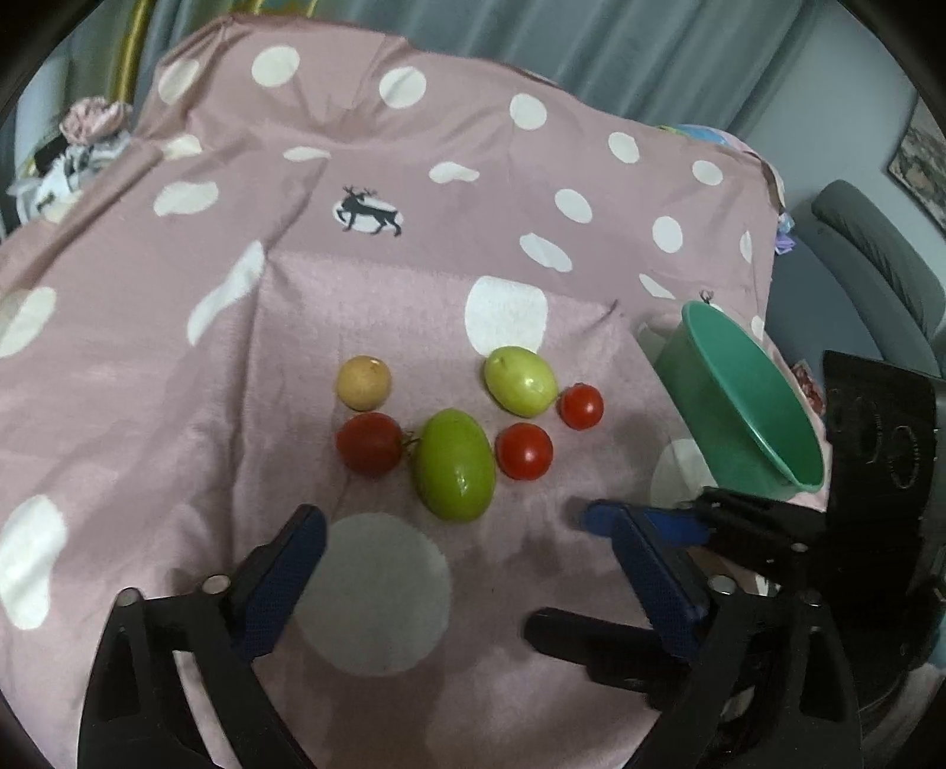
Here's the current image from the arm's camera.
the red tomato at <369, 443> width, estimated: 3.0 centimeters
the pink cloth at <177, 367> observed depth: 14.7 centimeters
depth reading for the red tomato at <369, 443>: 14.9 centimeters
